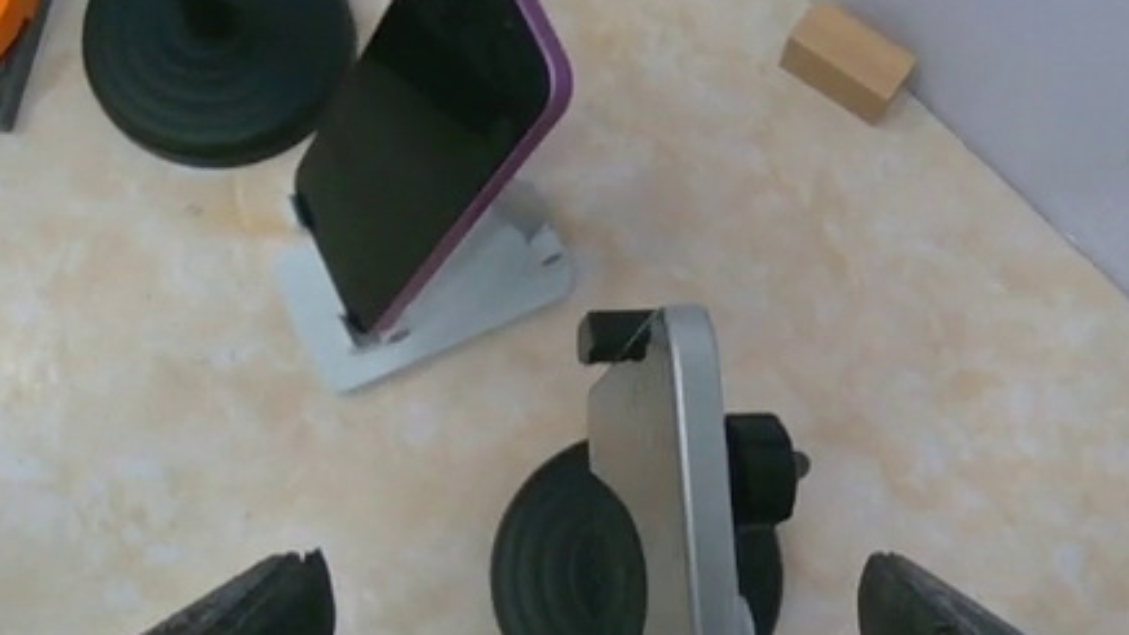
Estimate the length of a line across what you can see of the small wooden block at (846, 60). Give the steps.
Actual size ≈ 5.1 cm
Edges: (795, 27), (897, 93)
Size in the image = √((897 - 795)² + (93 - 27)²) = 121 px
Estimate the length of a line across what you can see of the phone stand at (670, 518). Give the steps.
Actual size ≈ 10.0 cm
Edges: (529, 483), (779, 545)
Size in the image = √((779 - 529)² + (545 - 483)²) = 258 px
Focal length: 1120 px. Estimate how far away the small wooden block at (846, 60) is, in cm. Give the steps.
Depth = focal length · actual size / size in the image = 1120 · 5.1 / 121 = 47.2 cm
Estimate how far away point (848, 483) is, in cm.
45.4
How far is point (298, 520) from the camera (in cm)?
43.8
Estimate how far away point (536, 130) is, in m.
0.315
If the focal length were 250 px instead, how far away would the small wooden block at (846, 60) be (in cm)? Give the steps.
Depth = focal length · actual size / size in the image = 250 · 5.1 / 121 = 10.5 cm
